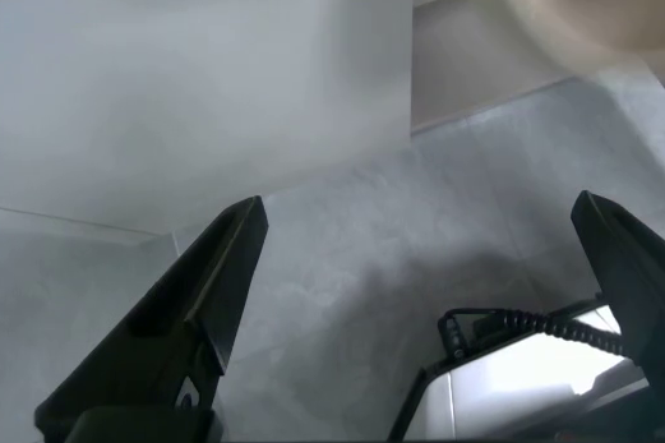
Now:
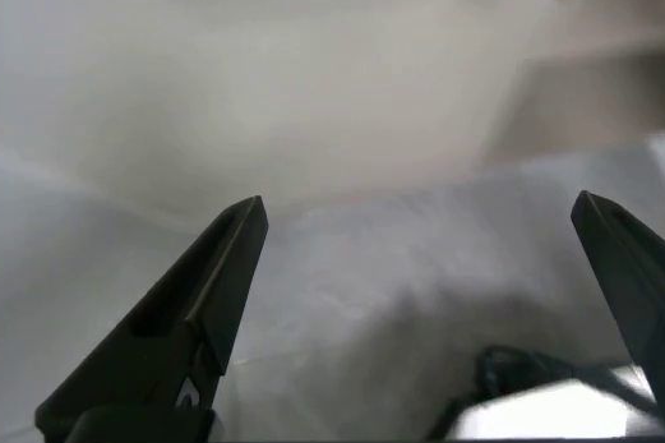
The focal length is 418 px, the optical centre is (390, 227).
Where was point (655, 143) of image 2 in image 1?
[605, 76]
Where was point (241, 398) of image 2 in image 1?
[224, 400]
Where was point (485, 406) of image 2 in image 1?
[452, 374]
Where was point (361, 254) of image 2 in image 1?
[321, 238]
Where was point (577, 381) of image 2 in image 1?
[542, 333]
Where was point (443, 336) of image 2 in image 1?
[416, 306]
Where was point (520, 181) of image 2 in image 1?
[472, 136]
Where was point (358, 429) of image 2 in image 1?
[345, 413]
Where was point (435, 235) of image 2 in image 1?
[393, 206]
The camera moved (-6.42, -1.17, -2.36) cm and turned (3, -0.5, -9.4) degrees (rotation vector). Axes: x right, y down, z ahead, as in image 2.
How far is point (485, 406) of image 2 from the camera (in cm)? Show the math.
Same point in image 1: (452, 374)
Lens distortion: small
Corrected for the turn = (452, 374) rotated by (-3, 0.5, 9.4) degrees = (430, 408)
Parallax in x = 430 - 485 = -55 px
Pixels from centre = 430 - 390 = 40 px
Depth = (focal length * move right - pixels from centre * move ahead) / parallax = (418 * (-6.42) - 40 * (-2.36)) / (-55) = (-2683.56 - (-94.4)) / (-55) = -2589.16 / (-55) = 47.1 cm
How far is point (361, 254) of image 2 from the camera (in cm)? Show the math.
Same point in image 1: (321, 238)
Lens distortion: small
Corrected for the turn = (321, 238) rotated by (-3, 0.5, 9.4) degrees = (322, 249)
Parallax in x = 322 - 361 = -39 px
Pixels from centre = 322 - 390 = -68 px
Depth = (focal length * move right - pixels from centre * move ahead) / parallax = (418 * (-6.42) - (-68) * (-2.36)) / (-39) = (-2683.56 - 160.48) / (-39) = -2844.04 / (-39) = 72.9 cm
